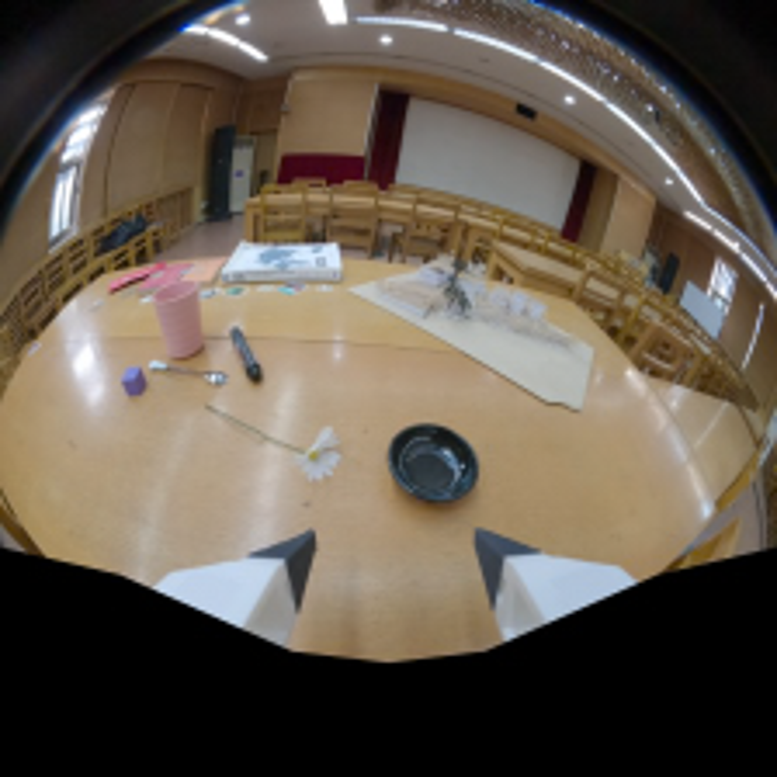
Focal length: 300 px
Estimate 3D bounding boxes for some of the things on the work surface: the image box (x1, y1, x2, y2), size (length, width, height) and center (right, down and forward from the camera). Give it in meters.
- white daisy flower: [295, 427, 340, 482], [0.043, 0.034, 0.025], [-0.067, 0.066, 0.292] m
- black bowl: [388, 423, 479, 503], [0.086, 0.076, 0.026], [0.045, 0.079, 0.303] m

